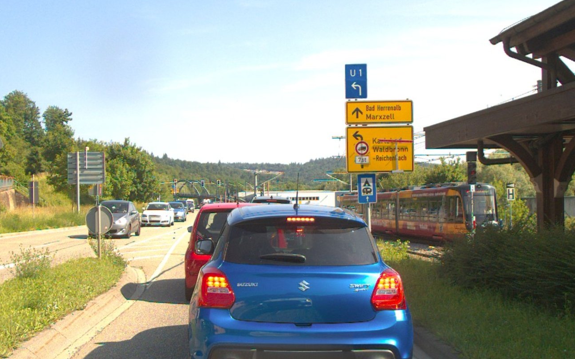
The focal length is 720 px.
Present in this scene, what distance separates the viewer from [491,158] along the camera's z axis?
1417 cm

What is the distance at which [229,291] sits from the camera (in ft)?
17.2

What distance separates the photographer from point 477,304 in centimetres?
883

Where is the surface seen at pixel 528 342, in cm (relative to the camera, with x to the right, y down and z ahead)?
(219, 142, 669)

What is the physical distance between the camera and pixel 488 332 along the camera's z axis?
727 centimetres

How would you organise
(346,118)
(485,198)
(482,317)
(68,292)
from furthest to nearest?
(485,198) > (346,118) > (68,292) > (482,317)

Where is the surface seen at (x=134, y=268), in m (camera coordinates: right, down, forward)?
(-3.43, 1.89, 15.86)

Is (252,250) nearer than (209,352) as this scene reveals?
No

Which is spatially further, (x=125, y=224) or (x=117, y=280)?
(x=125, y=224)

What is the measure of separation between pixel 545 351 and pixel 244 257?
3115 millimetres

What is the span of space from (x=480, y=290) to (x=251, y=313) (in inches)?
251

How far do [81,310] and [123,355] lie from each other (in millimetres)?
2113

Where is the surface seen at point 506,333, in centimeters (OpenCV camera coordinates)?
(224, 151, 749)

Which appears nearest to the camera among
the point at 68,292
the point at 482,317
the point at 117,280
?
the point at 482,317

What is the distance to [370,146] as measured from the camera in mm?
19460

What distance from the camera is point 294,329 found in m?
5.15

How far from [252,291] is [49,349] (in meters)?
2.79

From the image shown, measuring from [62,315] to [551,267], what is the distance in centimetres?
596

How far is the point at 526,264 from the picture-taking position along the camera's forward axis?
9.33 metres

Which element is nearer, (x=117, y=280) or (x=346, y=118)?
(x=117, y=280)

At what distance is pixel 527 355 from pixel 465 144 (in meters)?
9.41

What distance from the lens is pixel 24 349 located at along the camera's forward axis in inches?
258

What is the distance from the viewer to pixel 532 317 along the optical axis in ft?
28.4
